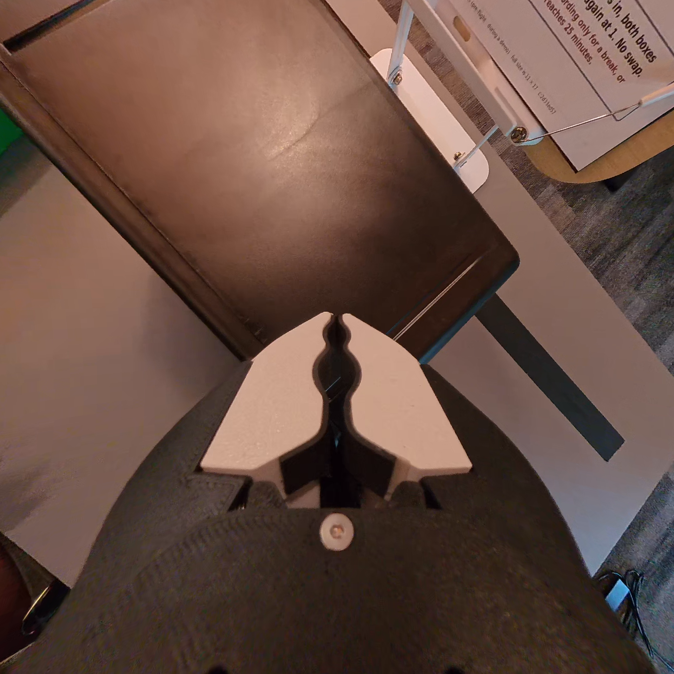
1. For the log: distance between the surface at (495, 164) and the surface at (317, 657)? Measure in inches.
21.0 inches.
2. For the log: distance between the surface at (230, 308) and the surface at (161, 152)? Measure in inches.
3.2 inches.
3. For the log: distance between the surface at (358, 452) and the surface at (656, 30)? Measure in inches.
11.9 inches.
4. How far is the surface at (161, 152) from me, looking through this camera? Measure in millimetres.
135 millimetres.
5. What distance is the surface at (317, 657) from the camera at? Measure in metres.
0.037 metres.
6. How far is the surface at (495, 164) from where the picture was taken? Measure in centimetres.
41.5 centimetres.
